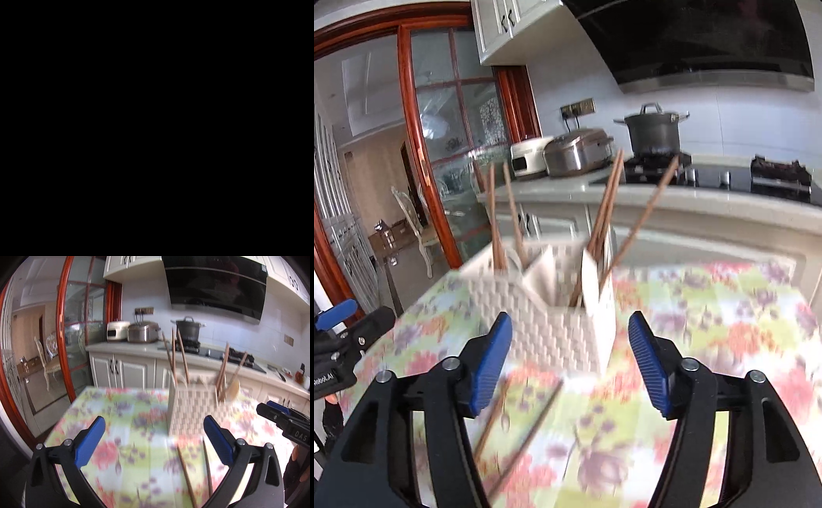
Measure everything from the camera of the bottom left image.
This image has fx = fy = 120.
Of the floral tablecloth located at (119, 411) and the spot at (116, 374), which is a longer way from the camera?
The spot at (116, 374).
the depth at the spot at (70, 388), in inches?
Around 42.2 inches.
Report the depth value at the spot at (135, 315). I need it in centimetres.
Around 130.9 centimetres.
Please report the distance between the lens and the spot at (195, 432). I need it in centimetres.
Around 27.1 centimetres.
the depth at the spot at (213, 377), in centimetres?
Around 28.4 centimetres.
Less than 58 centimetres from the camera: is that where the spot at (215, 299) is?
No.
